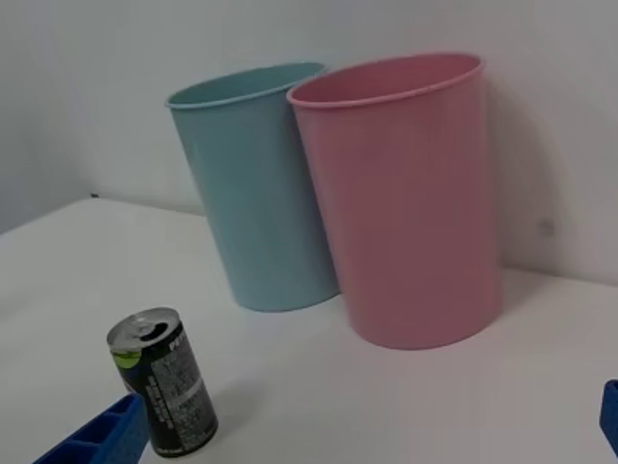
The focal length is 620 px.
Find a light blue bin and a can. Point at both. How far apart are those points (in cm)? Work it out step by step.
Light blue bin: at (244, 151), depth: about 55.6 cm
Can: at (156, 354), depth: about 42.7 cm
Difference across the image: about 16.1 cm
Depth difference = 55.6 - 42.7 = 12.9 cm
Distance = sqrt(difference across the image^2 + depth difference^2) = sqrt(16.1^2 + 12.9^2) = 20.6 cm
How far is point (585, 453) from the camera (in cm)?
39.8
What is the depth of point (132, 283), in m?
0.757
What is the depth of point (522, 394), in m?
0.460
